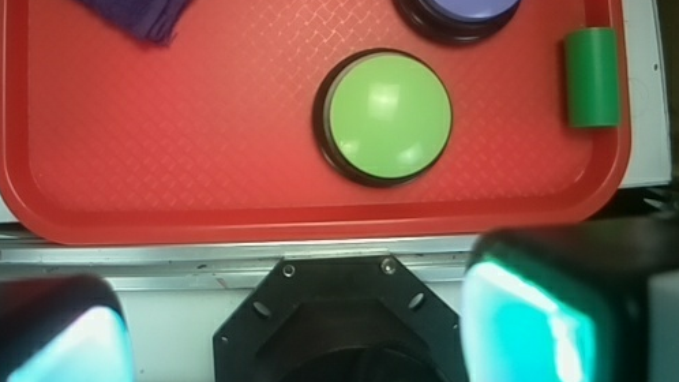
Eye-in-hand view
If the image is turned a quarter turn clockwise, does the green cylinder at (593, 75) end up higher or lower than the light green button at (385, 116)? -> lower
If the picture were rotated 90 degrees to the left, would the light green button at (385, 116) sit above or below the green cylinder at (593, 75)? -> below
